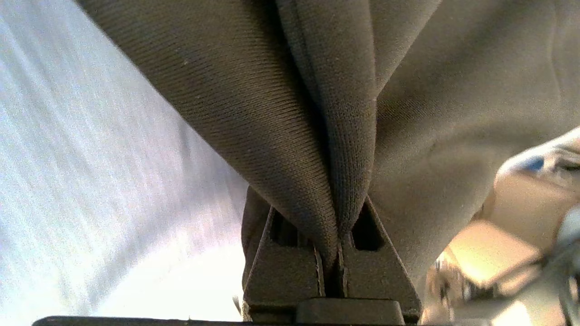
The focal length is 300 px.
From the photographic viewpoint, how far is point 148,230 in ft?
0.520

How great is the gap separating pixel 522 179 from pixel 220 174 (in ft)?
4.816

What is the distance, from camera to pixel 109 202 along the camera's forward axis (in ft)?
0.475

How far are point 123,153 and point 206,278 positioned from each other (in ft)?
0.343

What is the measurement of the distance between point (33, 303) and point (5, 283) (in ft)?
0.057

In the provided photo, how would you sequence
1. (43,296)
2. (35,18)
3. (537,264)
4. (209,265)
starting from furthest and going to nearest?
(537,264) → (209,265) → (43,296) → (35,18)

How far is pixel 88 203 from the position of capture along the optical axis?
141 mm

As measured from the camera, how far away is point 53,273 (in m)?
0.145

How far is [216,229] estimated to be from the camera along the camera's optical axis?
0.597 feet

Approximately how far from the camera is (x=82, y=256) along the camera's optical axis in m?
0.148

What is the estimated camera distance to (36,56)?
114 mm

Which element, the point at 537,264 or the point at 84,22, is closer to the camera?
the point at 84,22

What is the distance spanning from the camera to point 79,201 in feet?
0.455

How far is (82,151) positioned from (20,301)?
0.276 ft

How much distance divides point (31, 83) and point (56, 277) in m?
0.096

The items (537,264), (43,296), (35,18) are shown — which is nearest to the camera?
(35,18)

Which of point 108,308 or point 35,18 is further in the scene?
point 108,308

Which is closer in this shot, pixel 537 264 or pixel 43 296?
pixel 43 296

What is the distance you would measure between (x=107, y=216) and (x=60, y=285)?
0.146 ft

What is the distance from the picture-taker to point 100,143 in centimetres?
13.5

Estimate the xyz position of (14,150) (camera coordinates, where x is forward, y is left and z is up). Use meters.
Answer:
(0.121, 0.114, 0.006)

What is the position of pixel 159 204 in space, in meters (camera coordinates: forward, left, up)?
(0.156, 0.070, -0.021)

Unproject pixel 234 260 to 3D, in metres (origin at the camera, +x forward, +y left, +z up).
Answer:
(0.205, 0.039, -0.066)
